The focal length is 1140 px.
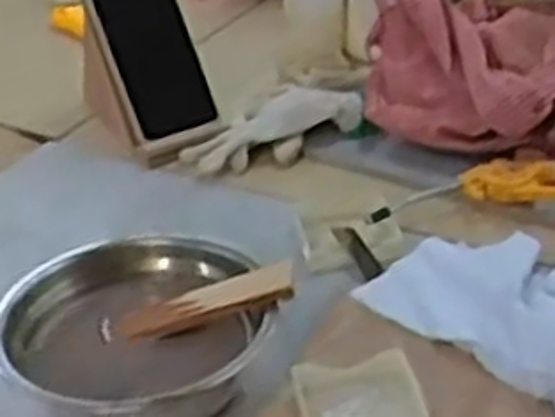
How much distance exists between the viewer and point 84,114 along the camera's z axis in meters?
1.125

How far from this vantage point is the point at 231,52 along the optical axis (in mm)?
1154

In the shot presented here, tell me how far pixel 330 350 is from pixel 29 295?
0.680 ft

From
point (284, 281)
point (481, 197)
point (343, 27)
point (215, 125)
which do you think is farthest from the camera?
point (343, 27)

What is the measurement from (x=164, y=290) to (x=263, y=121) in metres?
0.297

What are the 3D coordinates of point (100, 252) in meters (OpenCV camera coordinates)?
(-0.116, 0.029, 0.774)

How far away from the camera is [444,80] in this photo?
99.3 cm

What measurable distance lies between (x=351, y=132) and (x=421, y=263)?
0.220 m

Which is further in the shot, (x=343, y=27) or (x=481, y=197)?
(x=343, y=27)

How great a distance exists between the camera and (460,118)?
0.977m

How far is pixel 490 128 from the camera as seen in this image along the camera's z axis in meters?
0.959

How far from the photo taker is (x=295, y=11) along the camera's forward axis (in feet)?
3.861

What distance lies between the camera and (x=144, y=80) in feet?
3.433

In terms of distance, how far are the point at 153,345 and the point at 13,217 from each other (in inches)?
9.98

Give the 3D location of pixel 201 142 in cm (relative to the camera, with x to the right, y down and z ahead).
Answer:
(-6.7, -5.8, 102.7)

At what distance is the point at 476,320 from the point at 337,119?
317 millimetres

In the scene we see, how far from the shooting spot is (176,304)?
0.770m

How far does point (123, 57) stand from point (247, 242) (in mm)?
240

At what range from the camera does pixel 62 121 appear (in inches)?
44.35

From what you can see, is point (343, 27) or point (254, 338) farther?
point (343, 27)

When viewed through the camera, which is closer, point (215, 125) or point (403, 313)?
point (403, 313)

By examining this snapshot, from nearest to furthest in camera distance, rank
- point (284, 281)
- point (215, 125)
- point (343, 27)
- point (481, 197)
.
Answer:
point (284, 281) → point (481, 197) → point (215, 125) → point (343, 27)

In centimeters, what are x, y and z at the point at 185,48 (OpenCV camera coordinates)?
(-8.5, -14.8, 106.7)
